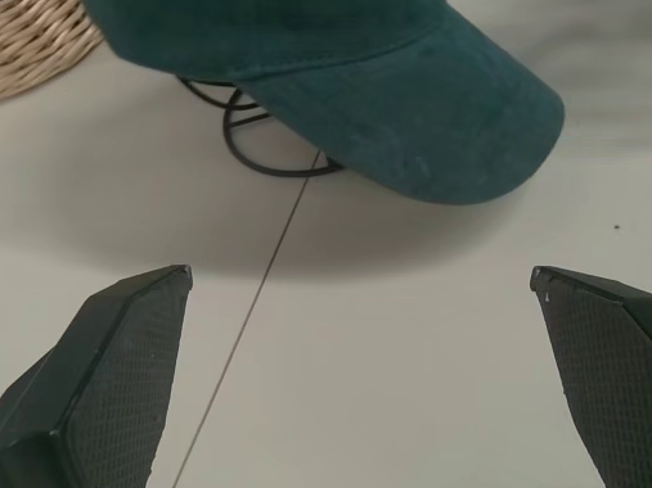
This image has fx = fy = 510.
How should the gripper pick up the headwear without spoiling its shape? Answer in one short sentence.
Grip it lightly by the brim and lift slowly so the fabric isn't crushed.
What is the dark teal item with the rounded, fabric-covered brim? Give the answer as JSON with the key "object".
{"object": "baseball cap"}
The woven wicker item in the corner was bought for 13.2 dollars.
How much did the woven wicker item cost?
13.2 dollars
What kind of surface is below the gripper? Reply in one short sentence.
It is a plain, pale, smooth surface with a thin dark line running across it.
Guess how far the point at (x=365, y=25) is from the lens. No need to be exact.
approximately 198 mm
